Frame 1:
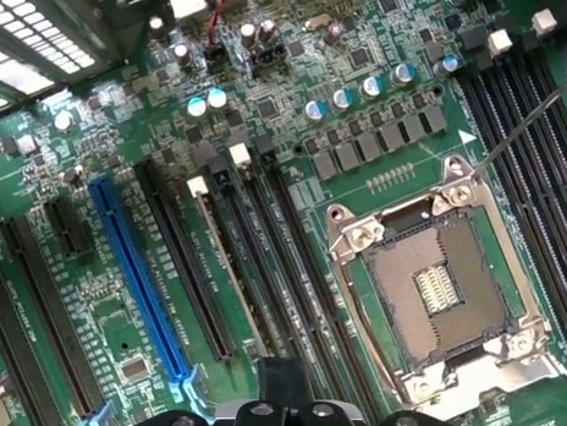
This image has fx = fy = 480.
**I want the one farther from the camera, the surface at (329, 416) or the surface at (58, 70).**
The surface at (58, 70).

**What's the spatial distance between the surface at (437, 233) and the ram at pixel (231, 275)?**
0.091 m.

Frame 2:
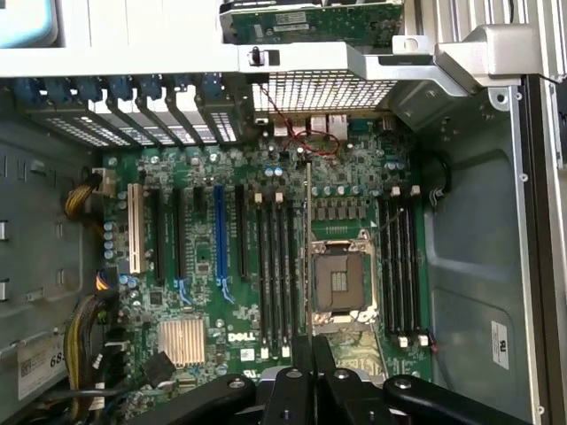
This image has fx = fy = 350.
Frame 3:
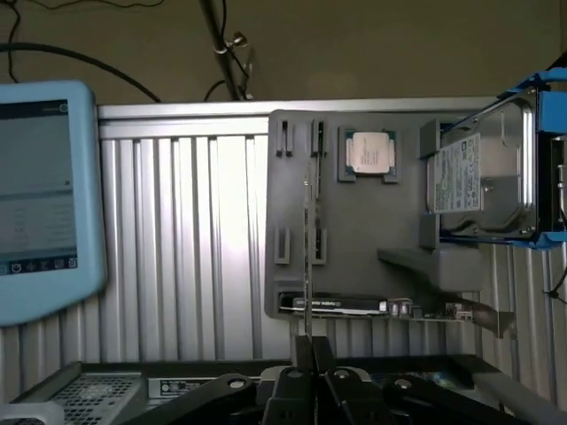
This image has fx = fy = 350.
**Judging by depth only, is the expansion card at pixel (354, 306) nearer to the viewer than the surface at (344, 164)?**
Yes.

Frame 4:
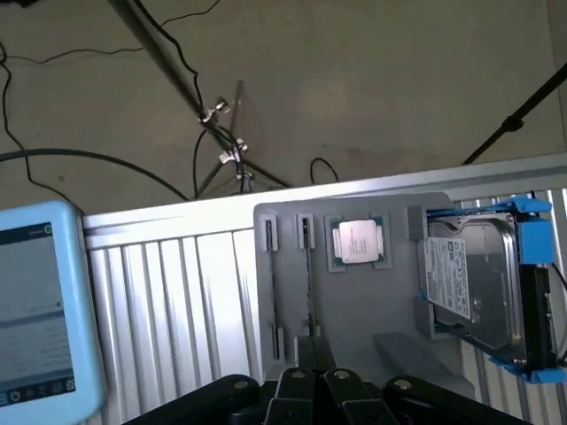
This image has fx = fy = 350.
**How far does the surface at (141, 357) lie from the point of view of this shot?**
0.364 m.

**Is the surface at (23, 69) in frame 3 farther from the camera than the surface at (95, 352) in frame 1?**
Yes.

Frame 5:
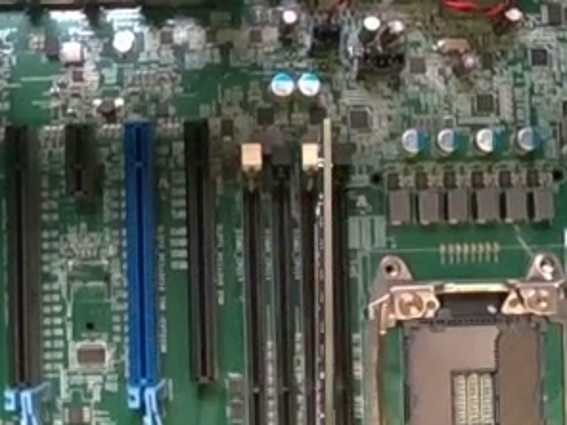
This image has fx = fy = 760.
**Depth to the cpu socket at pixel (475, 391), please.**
0.268 m.

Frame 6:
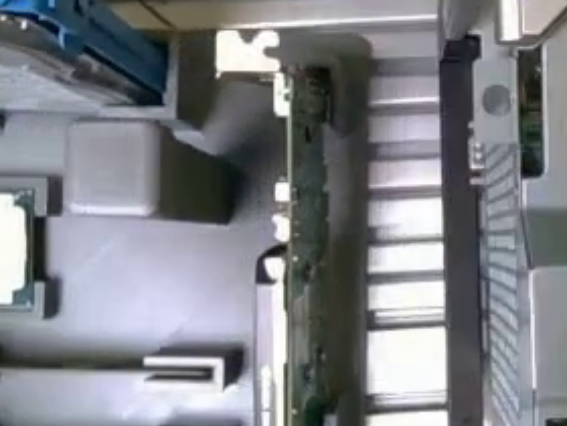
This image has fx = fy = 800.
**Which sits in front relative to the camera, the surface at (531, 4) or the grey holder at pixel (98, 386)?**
The surface at (531, 4).

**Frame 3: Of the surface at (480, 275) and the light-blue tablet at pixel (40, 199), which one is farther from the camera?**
The light-blue tablet at pixel (40, 199).

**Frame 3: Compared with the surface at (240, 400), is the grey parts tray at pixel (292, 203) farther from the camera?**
Yes.

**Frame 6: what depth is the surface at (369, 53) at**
0.380 m.

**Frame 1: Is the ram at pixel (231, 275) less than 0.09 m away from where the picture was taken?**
No.

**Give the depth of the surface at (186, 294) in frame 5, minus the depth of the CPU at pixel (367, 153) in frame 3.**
-0.089 m.

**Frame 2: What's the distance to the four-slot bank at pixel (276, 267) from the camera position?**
0.349 m.

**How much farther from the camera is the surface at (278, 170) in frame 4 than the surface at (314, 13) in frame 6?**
0.840 m.

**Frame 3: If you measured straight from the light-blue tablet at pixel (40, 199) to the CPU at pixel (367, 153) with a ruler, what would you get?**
0.323 m.

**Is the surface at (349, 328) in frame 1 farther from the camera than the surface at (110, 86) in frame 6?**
No.

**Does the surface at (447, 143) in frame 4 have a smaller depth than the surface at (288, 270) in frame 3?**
No.

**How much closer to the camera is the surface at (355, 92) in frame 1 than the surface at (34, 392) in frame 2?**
0.039 m.

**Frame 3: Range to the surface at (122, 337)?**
0.357 m.

